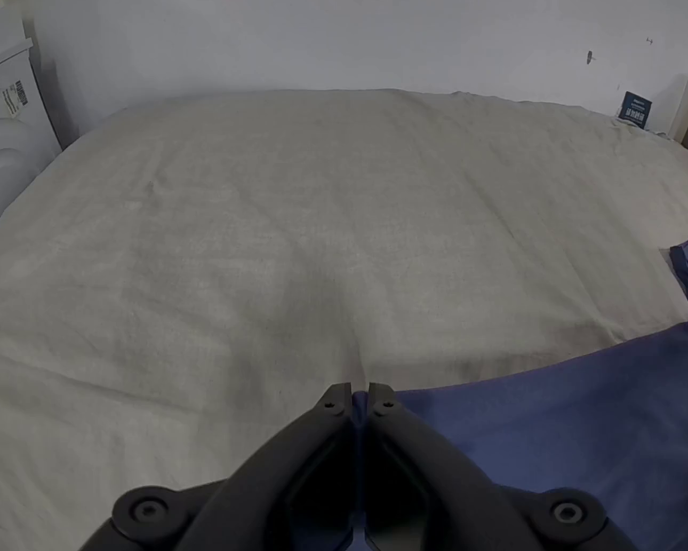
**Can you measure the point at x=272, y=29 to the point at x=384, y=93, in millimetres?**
322 mm

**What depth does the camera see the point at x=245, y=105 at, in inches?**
20.8 in

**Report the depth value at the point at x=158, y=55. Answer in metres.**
0.555 m

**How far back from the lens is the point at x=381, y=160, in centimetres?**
36.7 cm

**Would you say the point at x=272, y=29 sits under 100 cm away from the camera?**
Yes

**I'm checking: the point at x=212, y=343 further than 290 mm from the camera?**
No

